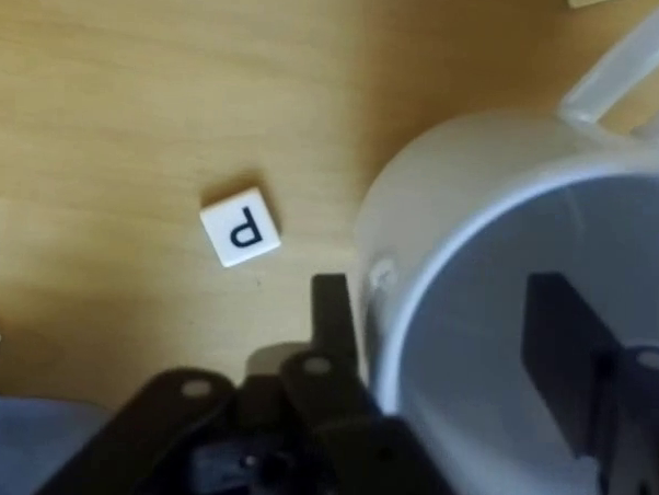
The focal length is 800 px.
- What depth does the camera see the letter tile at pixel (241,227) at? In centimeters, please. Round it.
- It's 23 centimeters away.
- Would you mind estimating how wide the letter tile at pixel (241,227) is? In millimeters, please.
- It measures about 20 millimeters.
